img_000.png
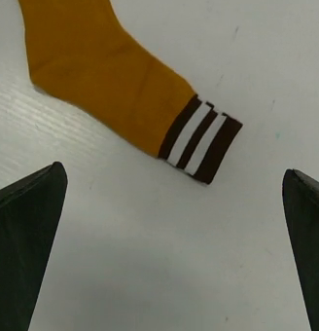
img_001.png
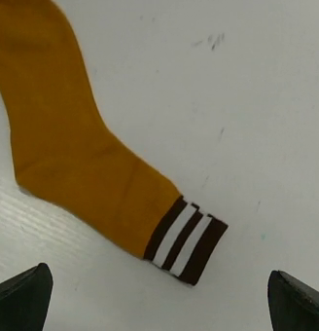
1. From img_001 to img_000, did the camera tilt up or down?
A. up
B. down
B
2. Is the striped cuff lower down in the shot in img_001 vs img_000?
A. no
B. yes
B
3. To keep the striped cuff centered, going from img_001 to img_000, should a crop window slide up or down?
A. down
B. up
B
